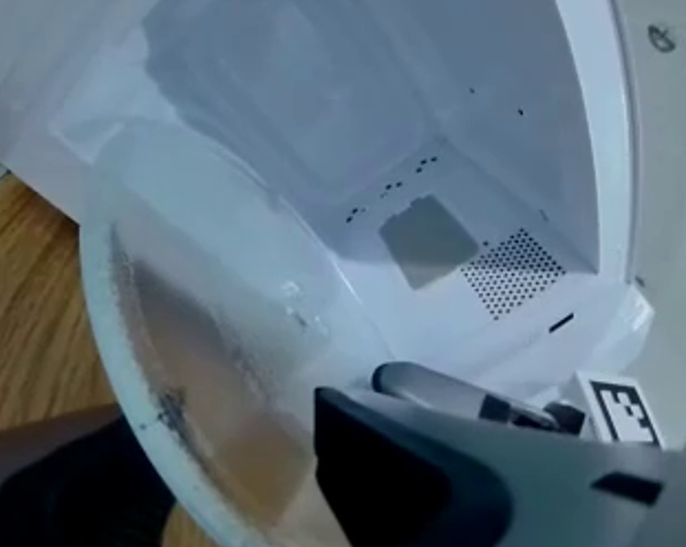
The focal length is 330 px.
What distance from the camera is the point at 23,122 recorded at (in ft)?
0.223

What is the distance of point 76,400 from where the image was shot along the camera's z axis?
0.095 metres

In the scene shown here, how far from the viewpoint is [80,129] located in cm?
8.8

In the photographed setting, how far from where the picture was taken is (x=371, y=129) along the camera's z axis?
36.8 cm

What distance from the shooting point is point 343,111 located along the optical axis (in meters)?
0.345

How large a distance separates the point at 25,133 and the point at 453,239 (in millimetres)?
321

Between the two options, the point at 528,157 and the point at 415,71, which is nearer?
the point at 528,157

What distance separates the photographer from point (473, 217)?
31.7cm

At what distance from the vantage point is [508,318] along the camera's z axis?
0.824 ft

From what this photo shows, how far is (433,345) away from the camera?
0.274 meters

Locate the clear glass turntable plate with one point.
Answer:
[208, 371]

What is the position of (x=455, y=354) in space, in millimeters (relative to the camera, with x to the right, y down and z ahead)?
(86, 61, 261)

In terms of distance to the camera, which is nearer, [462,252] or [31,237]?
[31,237]

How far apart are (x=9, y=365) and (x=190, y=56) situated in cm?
30.9

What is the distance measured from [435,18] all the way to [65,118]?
266mm

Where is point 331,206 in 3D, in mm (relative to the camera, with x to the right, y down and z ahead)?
(-12, -86, 426)

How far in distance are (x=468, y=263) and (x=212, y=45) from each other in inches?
12.29
